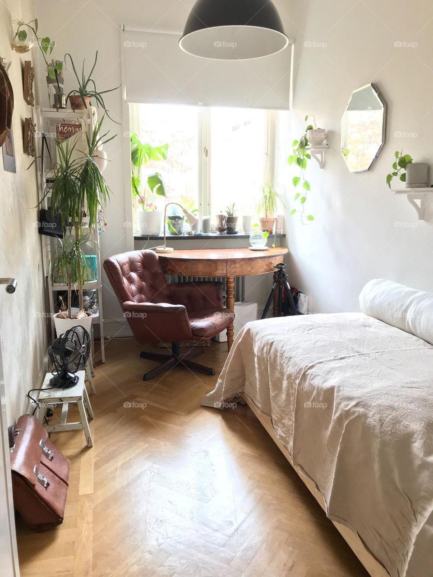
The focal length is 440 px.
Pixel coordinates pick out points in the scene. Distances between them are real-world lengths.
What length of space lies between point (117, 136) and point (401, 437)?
10.3ft

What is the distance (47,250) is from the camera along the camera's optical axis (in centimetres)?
323

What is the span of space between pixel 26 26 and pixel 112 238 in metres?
1.61

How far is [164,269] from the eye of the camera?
3.47 m

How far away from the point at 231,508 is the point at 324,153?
8.49ft

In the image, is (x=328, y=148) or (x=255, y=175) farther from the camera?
(x=255, y=175)

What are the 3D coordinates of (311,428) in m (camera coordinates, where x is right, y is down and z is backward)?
(0.37, 0.54, -1.71)

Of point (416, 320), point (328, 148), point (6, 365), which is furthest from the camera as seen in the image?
point (328, 148)

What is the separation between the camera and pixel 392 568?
1.25 meters

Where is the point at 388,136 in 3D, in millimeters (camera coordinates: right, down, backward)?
(1008, -892, -2613)

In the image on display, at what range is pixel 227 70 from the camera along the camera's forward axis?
3.74m

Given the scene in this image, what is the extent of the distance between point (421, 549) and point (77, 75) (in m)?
3.68

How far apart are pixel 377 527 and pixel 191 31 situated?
2018 mm

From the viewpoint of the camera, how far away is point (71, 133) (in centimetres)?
291

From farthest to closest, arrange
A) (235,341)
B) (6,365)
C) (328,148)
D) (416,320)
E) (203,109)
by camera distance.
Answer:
(203,109) > (328,148) > (235,341) > (416,320) > (6,365)

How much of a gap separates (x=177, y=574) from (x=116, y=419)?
44.8 inches

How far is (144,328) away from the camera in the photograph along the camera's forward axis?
9.41 ft

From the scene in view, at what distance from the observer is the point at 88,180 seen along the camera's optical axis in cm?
268

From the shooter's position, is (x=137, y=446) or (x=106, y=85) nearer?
(x=137, y=446)

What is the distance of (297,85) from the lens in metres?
3.76

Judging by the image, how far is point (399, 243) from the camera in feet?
8.50

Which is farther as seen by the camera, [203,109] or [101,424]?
[203,109]

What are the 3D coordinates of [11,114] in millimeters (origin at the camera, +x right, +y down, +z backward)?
(-602, -511, -1303)
